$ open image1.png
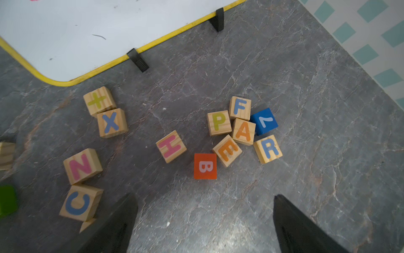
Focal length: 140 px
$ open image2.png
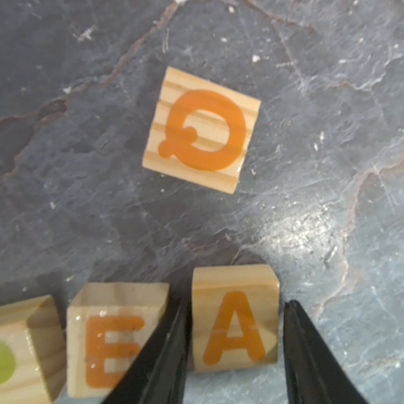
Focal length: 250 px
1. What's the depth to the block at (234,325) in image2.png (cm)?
8.4
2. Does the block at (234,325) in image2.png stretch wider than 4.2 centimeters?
No.
